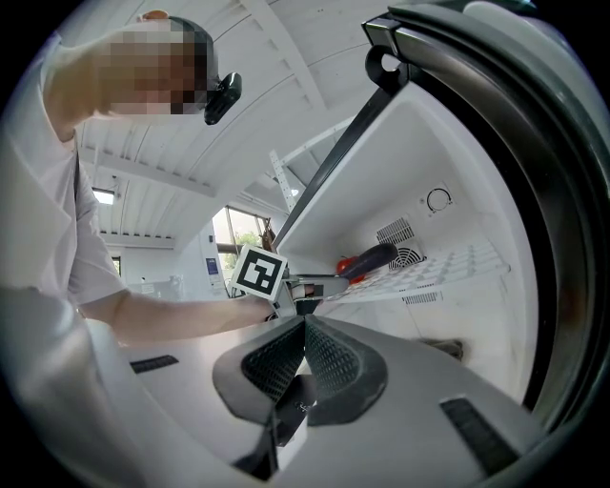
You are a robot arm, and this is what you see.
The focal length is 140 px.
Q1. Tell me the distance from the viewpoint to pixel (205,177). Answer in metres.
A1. 1.694

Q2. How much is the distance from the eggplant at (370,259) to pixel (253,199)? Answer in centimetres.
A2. 548.2

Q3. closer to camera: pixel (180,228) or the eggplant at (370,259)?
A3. eggplant at (370,259)

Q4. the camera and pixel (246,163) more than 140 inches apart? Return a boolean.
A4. False

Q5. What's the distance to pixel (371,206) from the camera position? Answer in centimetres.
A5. 27.2

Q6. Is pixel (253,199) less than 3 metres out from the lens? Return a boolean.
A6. False

